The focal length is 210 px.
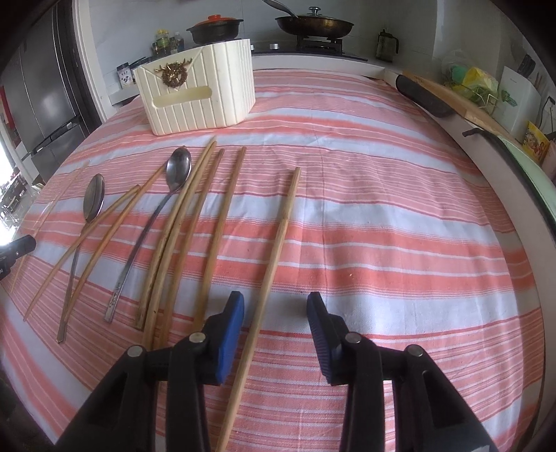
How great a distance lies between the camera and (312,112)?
0.274 meters

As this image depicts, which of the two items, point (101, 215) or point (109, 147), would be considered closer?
point (101, 215)

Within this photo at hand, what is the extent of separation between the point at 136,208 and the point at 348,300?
20.4cm

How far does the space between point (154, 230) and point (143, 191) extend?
0.208 feet

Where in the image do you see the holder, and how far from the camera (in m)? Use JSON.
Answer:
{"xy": [198, 94], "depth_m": 0.220}

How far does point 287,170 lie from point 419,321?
0.171m

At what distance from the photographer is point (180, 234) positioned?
15.8cm

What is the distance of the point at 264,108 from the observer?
289mm

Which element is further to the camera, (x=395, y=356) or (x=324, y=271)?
(x=324, y=271)

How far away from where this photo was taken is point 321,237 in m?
0.152

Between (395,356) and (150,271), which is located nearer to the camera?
(395,356)

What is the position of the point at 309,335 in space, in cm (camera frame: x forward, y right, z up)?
(11.4, 2.1, -5.5)

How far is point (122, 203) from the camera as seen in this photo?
0.187 metres

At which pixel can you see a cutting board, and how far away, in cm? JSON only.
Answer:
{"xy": [427, 95], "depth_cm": 28.0}

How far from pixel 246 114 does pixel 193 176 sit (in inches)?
6.02

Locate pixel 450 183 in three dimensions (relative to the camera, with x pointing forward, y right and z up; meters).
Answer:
(0.186, 0.213, 0.069)

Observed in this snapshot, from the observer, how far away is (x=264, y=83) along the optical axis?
404mm

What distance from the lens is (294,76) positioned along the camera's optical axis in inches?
17.46

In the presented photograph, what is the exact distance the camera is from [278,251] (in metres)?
0.146
